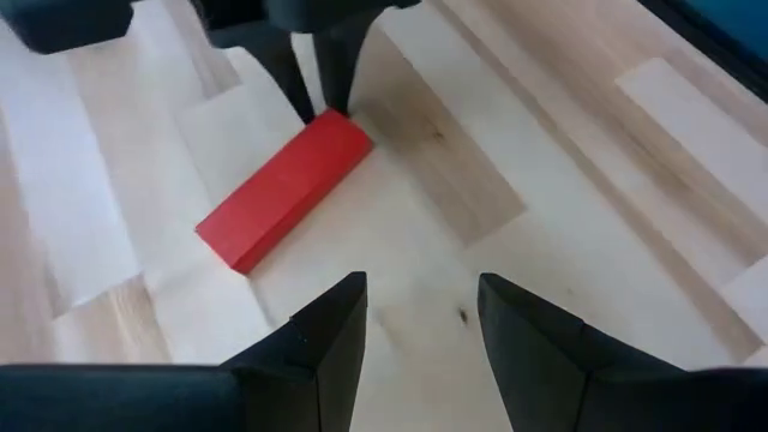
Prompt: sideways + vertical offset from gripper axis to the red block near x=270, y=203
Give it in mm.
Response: left: 64 millimetres, up: 1 millimetre

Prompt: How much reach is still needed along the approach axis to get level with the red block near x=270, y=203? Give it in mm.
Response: 74 millimetres

